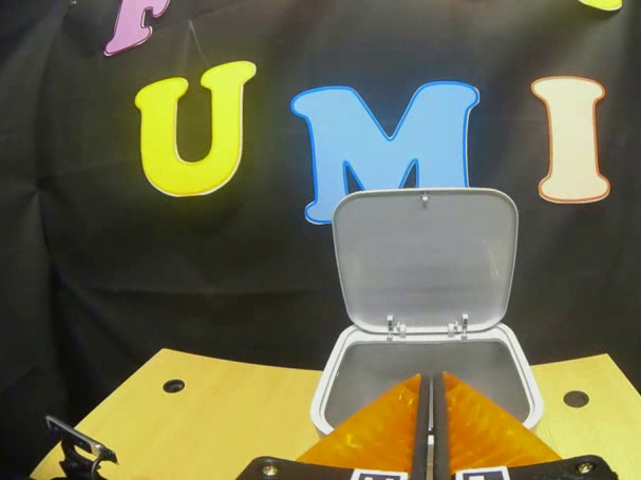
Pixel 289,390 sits 25.4 inches from the camera.
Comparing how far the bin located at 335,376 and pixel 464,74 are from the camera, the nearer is the bin located at 335,376.
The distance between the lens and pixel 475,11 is 18.4 inches.
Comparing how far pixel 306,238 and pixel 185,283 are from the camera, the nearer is pixel 306,238.
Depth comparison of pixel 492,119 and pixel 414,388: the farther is pixel 492,119.
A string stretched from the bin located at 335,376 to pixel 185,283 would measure 22.9 inches.
